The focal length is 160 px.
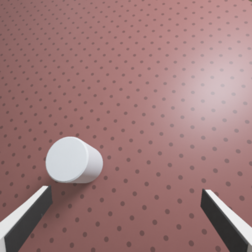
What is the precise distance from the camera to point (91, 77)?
265 mm

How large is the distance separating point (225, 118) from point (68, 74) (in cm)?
24.9

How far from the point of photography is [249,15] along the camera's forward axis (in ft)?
0.856

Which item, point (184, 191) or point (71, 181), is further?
point (184, 191)

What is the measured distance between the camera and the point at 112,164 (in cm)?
21.3

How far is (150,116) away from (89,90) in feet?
0.347

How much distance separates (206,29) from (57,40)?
0.262 metres

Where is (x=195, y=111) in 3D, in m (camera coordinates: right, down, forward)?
(0.094, -0.019, 0.220)

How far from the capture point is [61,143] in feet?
0.567

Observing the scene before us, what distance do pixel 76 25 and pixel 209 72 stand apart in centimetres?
25.8

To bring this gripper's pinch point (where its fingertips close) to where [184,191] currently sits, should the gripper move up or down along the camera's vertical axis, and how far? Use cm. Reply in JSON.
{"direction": "down", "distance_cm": 2.8}

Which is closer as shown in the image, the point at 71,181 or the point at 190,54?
the point at 71,181

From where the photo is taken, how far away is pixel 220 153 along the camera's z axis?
198 millimetres

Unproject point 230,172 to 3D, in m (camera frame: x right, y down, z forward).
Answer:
(0.121, 0.054, 0.189)

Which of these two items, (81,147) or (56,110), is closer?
(81,147)

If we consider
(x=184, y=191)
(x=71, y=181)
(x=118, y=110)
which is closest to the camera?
(x=71, y=181)

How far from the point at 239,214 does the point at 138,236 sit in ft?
0.366

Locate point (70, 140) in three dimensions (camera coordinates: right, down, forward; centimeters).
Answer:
(-5.9, 1.6, 17.2)

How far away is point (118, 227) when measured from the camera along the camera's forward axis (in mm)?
187

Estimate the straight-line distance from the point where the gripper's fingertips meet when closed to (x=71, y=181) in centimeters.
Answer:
7.1

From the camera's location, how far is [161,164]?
204 mm

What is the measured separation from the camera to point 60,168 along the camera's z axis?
0.164 meters

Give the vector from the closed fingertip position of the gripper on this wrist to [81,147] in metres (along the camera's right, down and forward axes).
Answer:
(-0.047, -0.026, 0.055)

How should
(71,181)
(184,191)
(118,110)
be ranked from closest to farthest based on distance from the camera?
(71,181), (184,191), (118,110)

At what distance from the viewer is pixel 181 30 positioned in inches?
10.67

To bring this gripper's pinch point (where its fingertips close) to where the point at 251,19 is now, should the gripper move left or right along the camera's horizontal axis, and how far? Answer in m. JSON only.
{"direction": "right", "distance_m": 0.200}
